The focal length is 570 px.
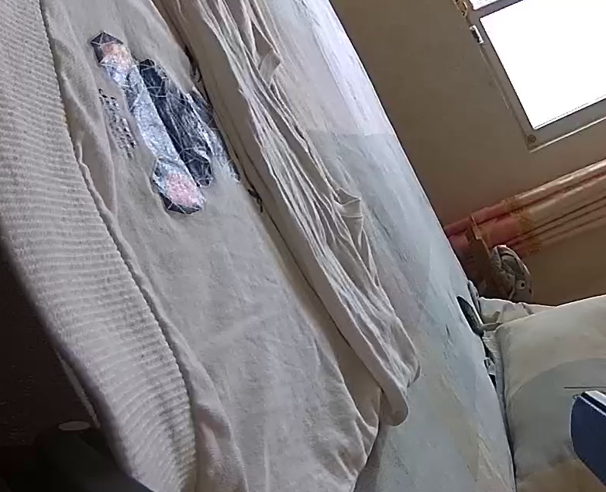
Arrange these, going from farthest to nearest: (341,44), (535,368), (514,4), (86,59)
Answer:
(514,4) → (341,44) → (535,368) → (86,59)

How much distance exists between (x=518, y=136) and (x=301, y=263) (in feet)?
7.746

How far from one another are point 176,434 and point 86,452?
35 mm

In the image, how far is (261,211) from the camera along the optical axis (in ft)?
1.185

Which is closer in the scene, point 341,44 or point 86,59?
point 86,59

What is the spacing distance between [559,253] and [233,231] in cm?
246.1

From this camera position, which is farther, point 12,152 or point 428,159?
point 428,159

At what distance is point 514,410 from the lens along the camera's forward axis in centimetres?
93.0

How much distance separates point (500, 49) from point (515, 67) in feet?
0.372

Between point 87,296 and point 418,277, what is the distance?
0.683 meters

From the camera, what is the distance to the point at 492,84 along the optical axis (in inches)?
96.60

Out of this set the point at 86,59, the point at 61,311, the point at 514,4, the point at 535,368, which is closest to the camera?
the point at 61,311

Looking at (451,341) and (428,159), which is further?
(428,159)

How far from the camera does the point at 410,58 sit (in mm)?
2507

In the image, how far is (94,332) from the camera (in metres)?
0.106

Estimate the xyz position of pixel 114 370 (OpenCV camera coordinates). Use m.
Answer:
(-0.036, 0.023, 0.105)

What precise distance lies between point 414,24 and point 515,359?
1885mm

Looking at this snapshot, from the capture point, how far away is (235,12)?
0.496m

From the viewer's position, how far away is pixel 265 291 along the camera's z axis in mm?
311

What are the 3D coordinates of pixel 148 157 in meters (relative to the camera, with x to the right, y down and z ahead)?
(-0.072, -0.040, 0.258)

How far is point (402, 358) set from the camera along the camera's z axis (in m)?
0.477

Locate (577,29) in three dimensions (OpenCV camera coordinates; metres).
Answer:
(1.278, -1.053, 2.401)

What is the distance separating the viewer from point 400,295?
0.622 meters
